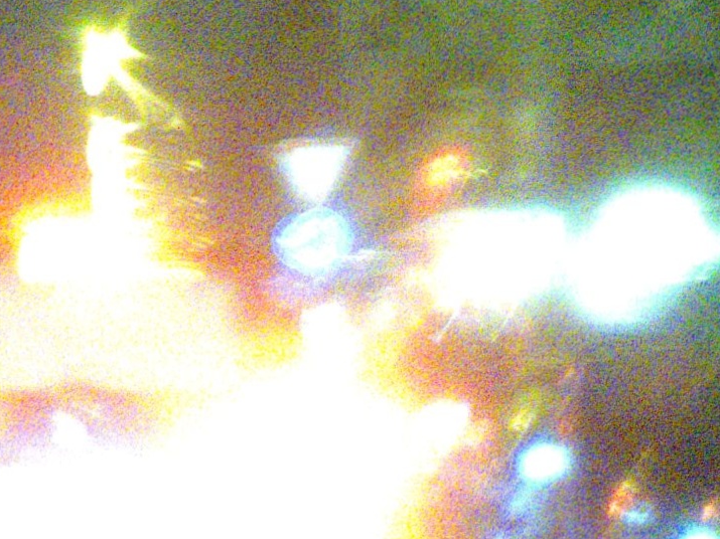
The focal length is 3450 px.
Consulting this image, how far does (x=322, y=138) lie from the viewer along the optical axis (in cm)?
3765

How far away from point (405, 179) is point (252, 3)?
2529 mm

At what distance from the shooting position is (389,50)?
37.5 meters

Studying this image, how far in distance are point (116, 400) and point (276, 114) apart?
2475 cm

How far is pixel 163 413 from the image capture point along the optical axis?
12994mm

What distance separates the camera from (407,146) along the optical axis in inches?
1482

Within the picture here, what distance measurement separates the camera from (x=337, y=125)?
1482 inches

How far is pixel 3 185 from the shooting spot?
13086 millimetres

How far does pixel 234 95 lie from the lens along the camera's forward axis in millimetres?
37566

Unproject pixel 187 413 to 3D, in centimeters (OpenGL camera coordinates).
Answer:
(-65, -54, -1296)

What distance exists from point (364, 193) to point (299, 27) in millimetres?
1918

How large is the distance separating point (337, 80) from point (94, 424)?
24818 mm

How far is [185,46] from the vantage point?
3759cm

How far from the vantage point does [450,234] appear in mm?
37632

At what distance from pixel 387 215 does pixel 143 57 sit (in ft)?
10.4

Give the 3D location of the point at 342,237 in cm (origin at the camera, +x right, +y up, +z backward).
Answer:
(-19, 35, -3765)

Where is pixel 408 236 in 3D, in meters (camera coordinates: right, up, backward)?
(0.53, 0.35, -37.65)
